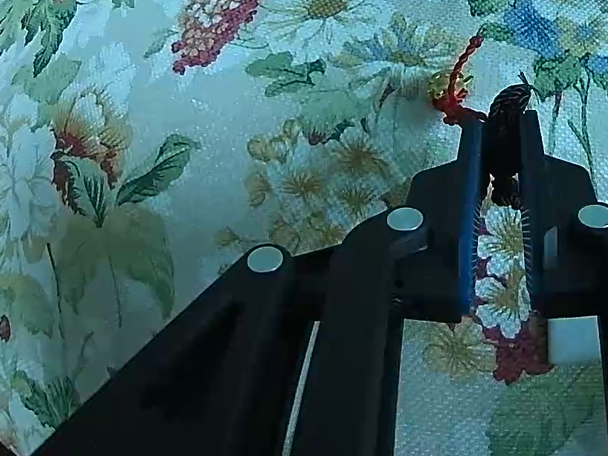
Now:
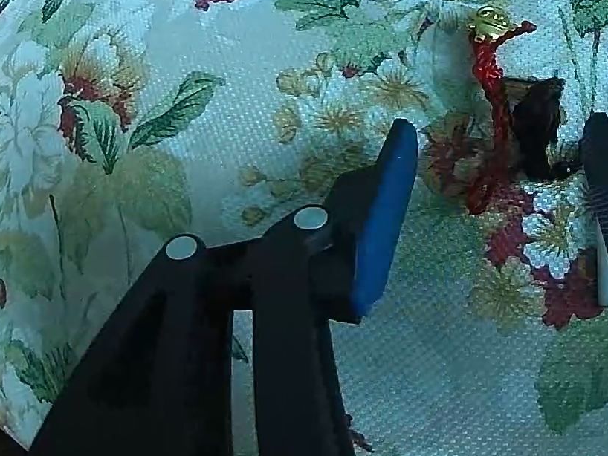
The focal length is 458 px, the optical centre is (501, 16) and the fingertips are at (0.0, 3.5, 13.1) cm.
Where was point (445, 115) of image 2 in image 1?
[403, 183]
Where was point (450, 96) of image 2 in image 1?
[409, 164]
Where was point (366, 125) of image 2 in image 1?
[329, 191]
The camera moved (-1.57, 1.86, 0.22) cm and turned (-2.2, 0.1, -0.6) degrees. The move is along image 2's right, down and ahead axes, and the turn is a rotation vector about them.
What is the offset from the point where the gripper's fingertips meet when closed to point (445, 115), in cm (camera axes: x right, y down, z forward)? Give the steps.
Same point in image 1: (403, 183)
Lens distortion: too large to triangulate
Estimated depth ~ 14.5 cm
Right of the camera = (x - centre x) * depth / focal length = (445 - 501) * 14.5 / 458 = -1.8 cm
Down from the camera = (y - centre y) * depth / focal length = (115 - 16) * 14.5 / 458 = 3.1 cm
Offset = (right, down, depth) - fingertips = (-1.8, 3.1, 14.5) - (0.0, 3.5, 13.1) = (-1.8, -0.4, 1.4) cm
Between the fingers? maybe
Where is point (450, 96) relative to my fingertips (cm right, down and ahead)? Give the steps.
Same point in image 1: (409, 164)
Lens distortion: too large to triangulate
Estimated depth ~ 15.0 cm
Right of the camera = (x - centre x) * depth / focal length = (450 - 501) * 15.0 / 458 = -1.7 cm
Down from the camera = (y - centre y) * depth / focal length = (96 - 16) * 15.0 / 458 = 2.6 cm
Offset = (right, down, depth) - fingertips = (-1.7, 2.6, 15.0) - (0.0, 3.5, 13.1) = (-1.7, -0.9, 1.9) cm
Between the fingers? no
